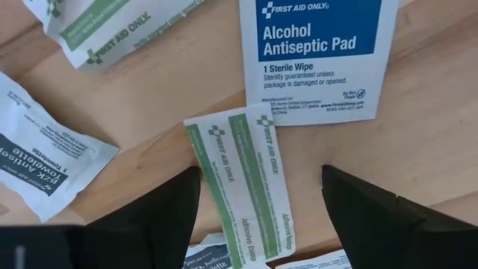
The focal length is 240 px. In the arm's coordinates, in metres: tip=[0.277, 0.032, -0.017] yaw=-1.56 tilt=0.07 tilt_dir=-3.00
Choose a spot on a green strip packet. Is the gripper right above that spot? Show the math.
Green strip packet: pixel (246, 175)
Where the gripper would land: (263, 178)
Error right in the image ≈ -0.008 m
Error up in the image ≈ 0.002 m
Image right, in the arm's axes = (cos(yaw), sin(yaw)) = (cos(-1.56), sin(-1.56)) = (0.011, -1.000)
Image up, in the arm's axes = (-sin(yaw), cos(yaw)) = (1.000, 0.011)
Move = error right · image right + error up · image up = -0.008 · (0.011, -1.000) + 0.002 · (1.000, 0.011) = (0.002, 0.008) m
Goal = tip + move = (0.277, 0.032) + (0.002, 0.008) = (0.279, 0.040) m
Distance to move = √(0.002² + 0.008²) = 0.008 m
Lined up (within 0.02 m)? 0.008 < 0.02, so yes
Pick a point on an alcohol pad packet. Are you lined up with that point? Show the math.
Alcohol pad packet: pixel (317, 55)
Where the gripper would land: (263, 178)
Error right in the image ≈ 0.017 m
Error up in the image ≈ 0.054 m
Image right, in the arm's axes = (cos(yaw), sin(yaw)) = (cos(-1.56), sin(-1.56)) = (0.011, -1.000)
Image up, in the arm's axes = (-sin(yaw), cos(yaw)) = (1.000, 0.011)
Move = error right · image right + error up · image up = 0.017 · (0.011, -1.000) + 0.054 · (1.000, 0.011) = (0.054, -0.016) m
Goal = tip + move = (0.277, 0.032) + (0.054, -0.016) = (0.331, 0.016) m
Distance to move = √(0.054² + (-0.016)²) = 0.056 m
Lined up (within 0.02 m)? 0.056 ≥ 0.02, so no
